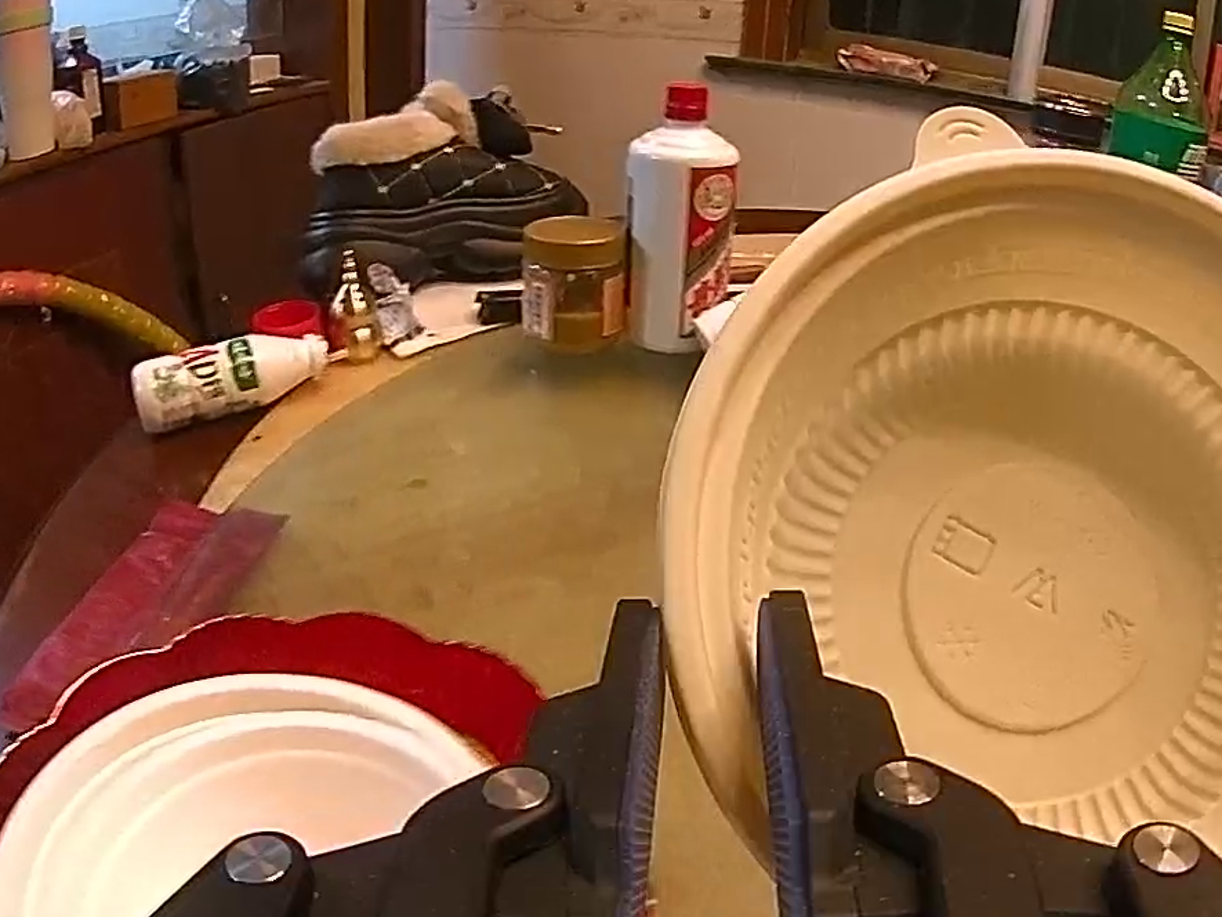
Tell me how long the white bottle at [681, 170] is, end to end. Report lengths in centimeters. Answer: 18.9 cm
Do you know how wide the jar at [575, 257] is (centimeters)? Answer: 7.0 cm
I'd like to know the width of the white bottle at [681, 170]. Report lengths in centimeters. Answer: 7.4 cm
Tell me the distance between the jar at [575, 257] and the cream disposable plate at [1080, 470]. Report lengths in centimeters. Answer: 44.7 cm
